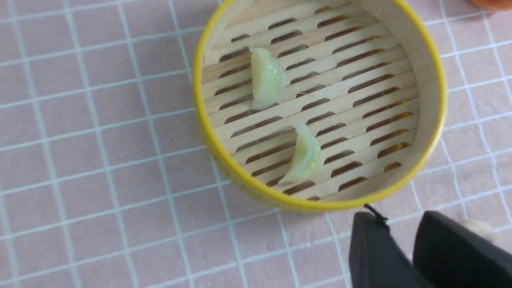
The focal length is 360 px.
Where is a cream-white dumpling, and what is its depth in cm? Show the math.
Location: (269, 80)
Opposite edges: (267, 50), (269, 106)
Span in pixels = √((269 - 267)² + (106 - 50)²) = 56 px
Physical span ≈ 5.1 cm
Distance from the camera = focal length · physical span / span in pixels = 360 · 5.1 / 56 = 32.8 cm
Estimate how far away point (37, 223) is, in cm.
32.6
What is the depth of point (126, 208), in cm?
33.7
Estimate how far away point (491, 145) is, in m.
0.40
